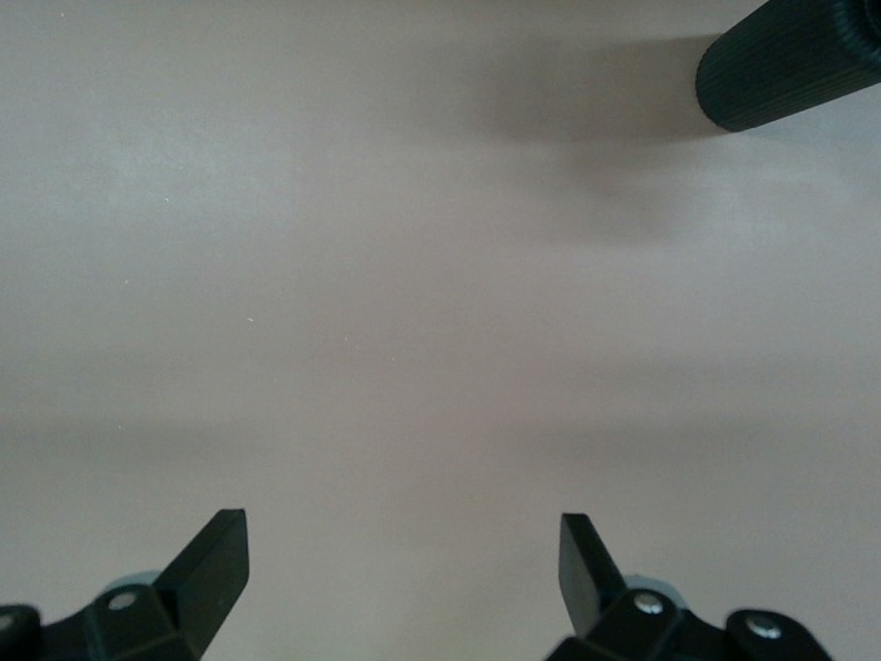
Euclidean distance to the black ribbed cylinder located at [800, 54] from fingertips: 0.422 m.
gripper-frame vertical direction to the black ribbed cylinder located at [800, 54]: Up.
